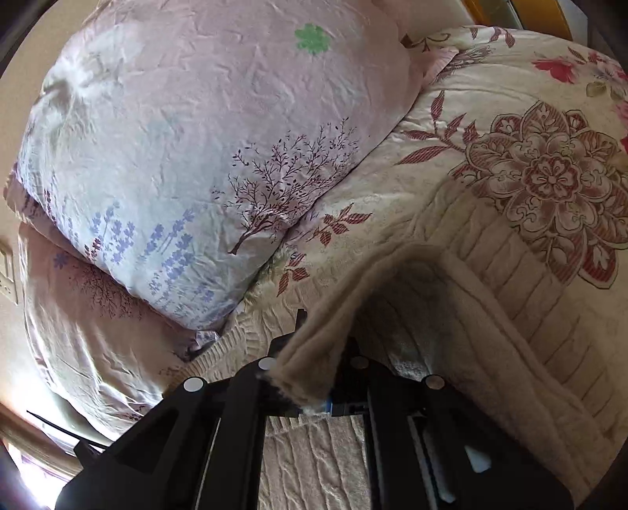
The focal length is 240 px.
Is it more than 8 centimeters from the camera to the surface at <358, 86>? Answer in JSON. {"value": true}
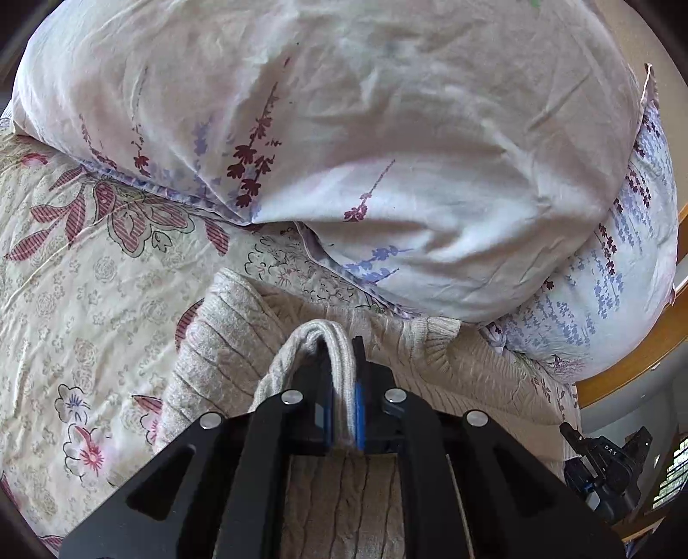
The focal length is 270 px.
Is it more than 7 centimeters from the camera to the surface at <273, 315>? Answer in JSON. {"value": true}
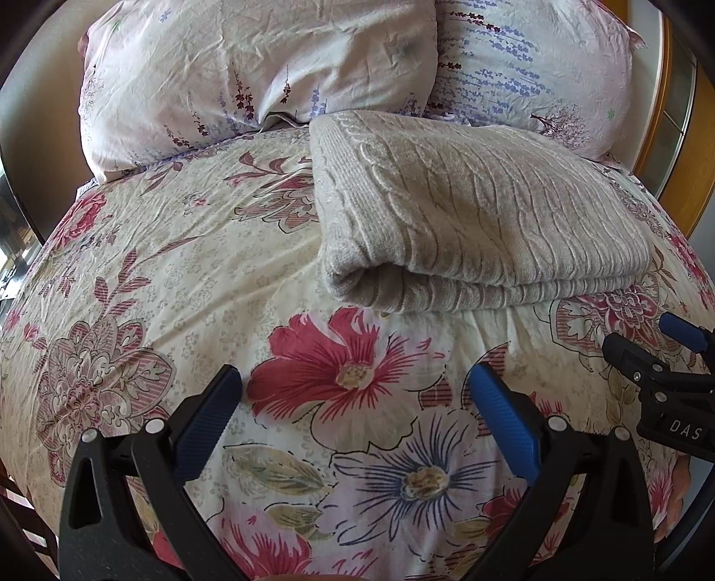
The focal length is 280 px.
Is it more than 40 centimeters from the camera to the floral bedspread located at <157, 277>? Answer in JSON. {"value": false}
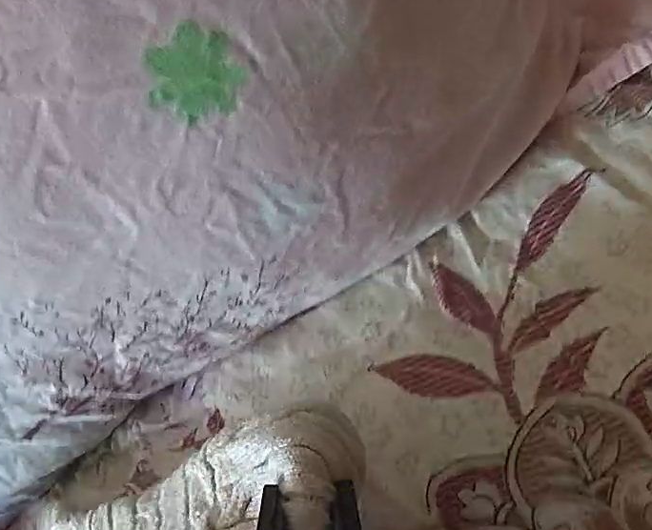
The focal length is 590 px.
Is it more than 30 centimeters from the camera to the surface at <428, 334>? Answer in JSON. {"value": false}
